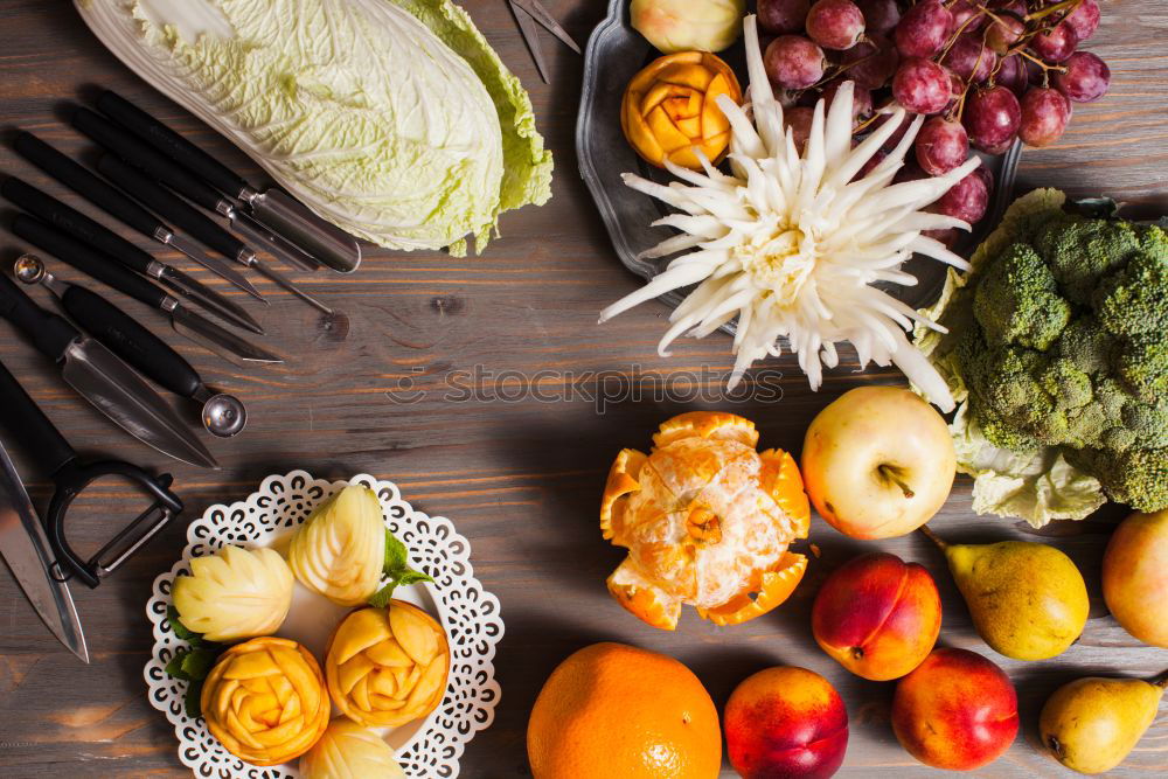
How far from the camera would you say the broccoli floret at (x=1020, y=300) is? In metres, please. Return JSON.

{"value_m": 0.516}

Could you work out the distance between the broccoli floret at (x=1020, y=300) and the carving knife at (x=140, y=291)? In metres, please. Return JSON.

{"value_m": 0.433}

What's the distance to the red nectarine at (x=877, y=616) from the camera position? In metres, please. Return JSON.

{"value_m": 0.541}

